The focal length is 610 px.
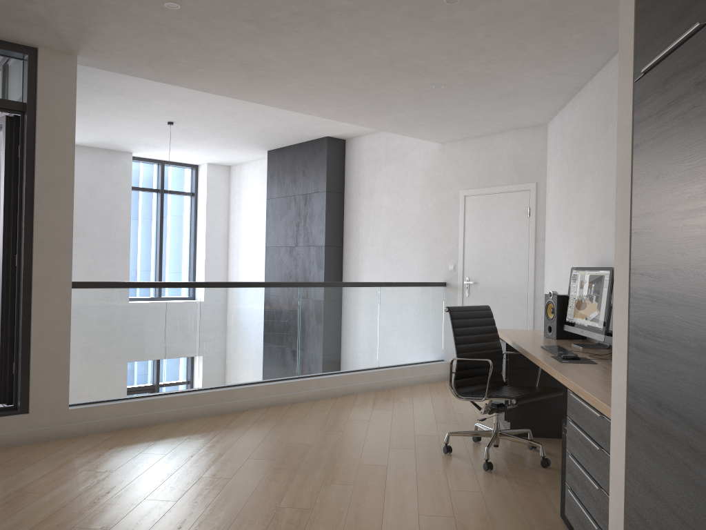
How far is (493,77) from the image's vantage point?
4.61 meters

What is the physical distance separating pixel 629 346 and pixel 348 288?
4.13 meters

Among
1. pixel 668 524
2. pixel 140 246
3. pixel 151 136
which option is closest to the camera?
pixel 668 524

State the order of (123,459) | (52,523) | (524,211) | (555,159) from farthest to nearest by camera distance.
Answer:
(524,211) → (555,159) → (123,459) → (52,523)

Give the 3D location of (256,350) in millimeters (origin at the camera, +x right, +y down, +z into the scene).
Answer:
(-851, 760, 5412)

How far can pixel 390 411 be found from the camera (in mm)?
5317

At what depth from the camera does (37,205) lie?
418cm

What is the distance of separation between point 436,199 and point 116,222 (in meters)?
5.33

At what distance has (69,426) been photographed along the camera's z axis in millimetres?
4311

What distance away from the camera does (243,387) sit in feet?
17.2

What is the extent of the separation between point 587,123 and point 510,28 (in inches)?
53.4

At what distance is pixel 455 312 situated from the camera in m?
4.19

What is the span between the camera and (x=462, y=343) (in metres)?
4.14

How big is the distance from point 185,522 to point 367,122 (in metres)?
4.25

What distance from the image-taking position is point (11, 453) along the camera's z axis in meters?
3.95

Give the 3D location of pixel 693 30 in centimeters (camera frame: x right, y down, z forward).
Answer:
(91, -63, 163)

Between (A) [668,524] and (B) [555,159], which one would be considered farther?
(B) [555,159]

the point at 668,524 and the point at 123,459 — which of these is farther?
the point at 123,459

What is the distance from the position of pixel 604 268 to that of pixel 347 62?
224cm

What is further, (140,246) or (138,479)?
(140,246)

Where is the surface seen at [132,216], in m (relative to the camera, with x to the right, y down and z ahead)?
(-3.71, -0.82, 10.26)

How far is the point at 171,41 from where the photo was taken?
13.2 feet

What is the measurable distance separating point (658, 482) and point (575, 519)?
985mm
